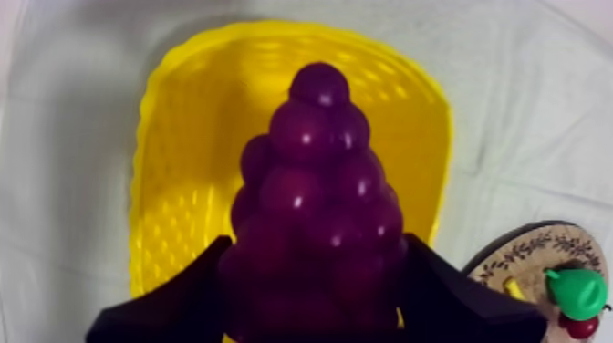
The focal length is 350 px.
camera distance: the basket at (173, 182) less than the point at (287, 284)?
No.
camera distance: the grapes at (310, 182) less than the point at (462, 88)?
Yes.
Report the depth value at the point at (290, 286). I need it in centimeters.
Around 10.0 centimeters.
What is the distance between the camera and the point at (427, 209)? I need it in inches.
8.6 inches, roughly.
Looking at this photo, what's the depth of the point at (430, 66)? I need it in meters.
That's 0.311 meters.
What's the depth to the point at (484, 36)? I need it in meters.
Approximately 0.310 meters.
